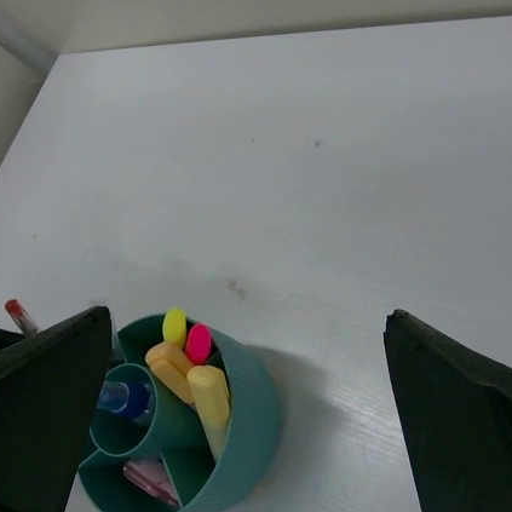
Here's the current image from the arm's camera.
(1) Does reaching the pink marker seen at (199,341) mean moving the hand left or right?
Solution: Left.
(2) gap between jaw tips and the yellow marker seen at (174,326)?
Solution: 0.195 meters.
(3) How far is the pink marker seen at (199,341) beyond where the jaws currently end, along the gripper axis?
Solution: 0.083 meters.
